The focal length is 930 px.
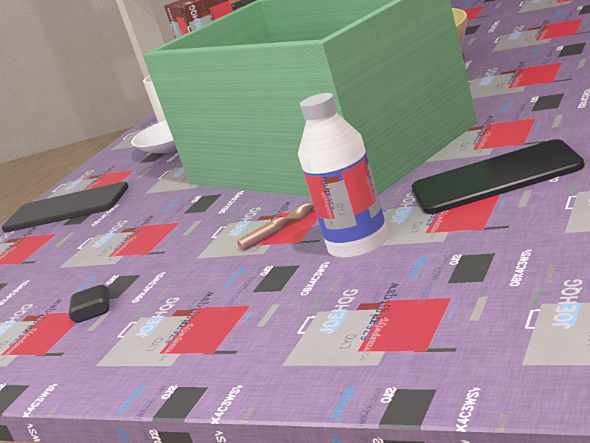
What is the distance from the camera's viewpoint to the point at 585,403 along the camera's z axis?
0.565 metres

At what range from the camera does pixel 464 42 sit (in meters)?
1.374

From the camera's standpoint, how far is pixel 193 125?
42.79 inches

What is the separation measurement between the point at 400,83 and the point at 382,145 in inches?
2.68

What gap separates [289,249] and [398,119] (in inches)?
7.36

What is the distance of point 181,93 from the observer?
1073mm

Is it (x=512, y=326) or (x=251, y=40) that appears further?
(x=251, y=40)

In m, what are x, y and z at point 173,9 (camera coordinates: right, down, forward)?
(-0.155, -0.271, 1.182)

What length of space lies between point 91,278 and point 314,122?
0.319m

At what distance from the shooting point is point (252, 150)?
1031mm

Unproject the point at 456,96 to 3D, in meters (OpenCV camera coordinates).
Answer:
(0.178, -0.138, 1.022)

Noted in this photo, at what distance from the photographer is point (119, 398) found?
2.403 ft

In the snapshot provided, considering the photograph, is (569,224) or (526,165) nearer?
(569,224)

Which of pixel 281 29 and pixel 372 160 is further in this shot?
pixel 281 29

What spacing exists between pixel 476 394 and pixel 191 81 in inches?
22.47

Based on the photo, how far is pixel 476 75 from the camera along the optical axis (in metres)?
1.214

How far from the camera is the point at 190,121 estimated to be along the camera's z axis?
1.087 m
